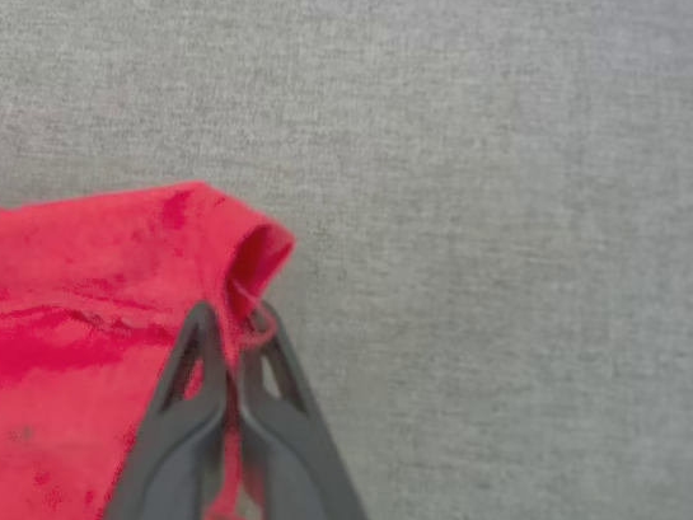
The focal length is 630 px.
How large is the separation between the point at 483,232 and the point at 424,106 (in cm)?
3.9

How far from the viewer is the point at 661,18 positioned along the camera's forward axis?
0.199m

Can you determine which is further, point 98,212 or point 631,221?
point 631,221

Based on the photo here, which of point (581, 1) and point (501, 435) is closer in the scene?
point (501, 435)

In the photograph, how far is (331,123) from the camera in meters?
0.178

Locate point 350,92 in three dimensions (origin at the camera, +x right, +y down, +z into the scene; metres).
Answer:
(0.000, -0.048, 0.182)

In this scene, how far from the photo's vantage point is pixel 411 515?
15.3 centimetres

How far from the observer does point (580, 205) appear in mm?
178

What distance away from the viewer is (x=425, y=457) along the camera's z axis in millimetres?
157

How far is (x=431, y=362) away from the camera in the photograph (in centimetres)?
16.3

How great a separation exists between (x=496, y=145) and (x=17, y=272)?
0.132 metres

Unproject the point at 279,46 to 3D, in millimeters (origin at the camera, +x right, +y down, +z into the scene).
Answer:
(-20, -63, 185)

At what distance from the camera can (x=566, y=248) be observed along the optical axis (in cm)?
17.4

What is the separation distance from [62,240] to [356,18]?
10.7 centimetres

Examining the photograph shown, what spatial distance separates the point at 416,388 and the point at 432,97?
0.081 m

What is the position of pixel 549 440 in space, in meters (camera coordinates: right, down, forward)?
(0.048, 0.044, 0.161)

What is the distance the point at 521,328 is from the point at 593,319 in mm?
18

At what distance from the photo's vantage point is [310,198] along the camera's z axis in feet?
0.562

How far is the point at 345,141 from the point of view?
17.7cm
